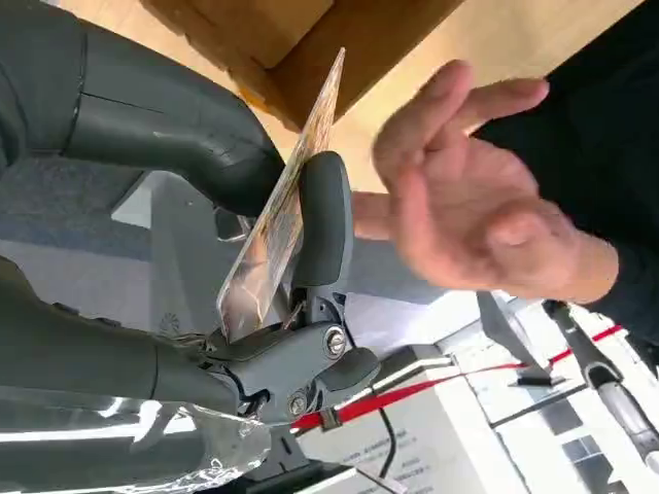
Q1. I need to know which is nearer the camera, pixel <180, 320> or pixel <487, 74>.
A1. pixel <487, 74>

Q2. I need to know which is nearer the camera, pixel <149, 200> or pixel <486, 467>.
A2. pixel <149, 200>

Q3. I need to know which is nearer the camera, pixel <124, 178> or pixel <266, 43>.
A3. pixel <266, 43>

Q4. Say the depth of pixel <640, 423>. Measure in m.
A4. 1.5

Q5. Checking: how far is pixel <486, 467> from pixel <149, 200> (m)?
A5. 4.6

